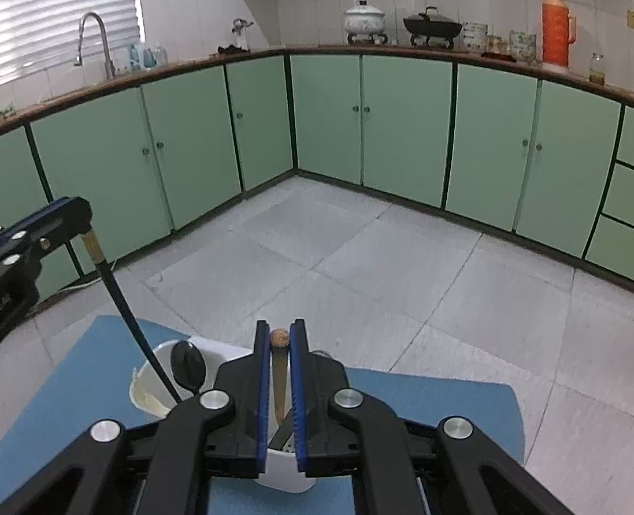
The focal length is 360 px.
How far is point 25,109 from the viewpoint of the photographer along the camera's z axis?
1.017m

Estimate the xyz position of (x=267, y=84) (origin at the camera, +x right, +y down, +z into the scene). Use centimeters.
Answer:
(-25.1, -93.8, 175.1)

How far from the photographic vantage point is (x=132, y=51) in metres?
1.523

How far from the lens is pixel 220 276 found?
139.5 centimetres

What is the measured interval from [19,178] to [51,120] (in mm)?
251

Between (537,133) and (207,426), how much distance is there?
1546 millimetres

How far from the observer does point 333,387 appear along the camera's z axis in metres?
0.087

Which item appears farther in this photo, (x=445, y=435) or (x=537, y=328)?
(x=537, y=328)

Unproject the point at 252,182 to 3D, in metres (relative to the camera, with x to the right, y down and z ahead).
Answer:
(-0.358, -0.417, 1.924)

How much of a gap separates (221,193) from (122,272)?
65.1 cm

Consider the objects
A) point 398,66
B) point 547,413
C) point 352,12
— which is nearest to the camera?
point 547,413

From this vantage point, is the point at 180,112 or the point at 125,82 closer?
the point at 125,82

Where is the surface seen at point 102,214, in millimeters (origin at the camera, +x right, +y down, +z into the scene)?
(-887, -172, 1270)

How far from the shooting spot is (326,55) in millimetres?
1614

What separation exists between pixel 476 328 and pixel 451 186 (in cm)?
74.7

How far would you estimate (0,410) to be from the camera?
2.489 feet

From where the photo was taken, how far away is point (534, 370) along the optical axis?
0.948 metres

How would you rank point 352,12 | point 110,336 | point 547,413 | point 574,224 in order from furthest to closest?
point 352,12, point 574,224, point 547,413, point 110,336

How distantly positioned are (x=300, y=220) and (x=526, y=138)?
3.714 ft

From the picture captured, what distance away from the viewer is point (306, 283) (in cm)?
135.6

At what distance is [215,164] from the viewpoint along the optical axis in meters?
1.655

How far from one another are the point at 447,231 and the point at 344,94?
860 mm

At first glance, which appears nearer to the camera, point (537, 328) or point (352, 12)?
point (537, 328)
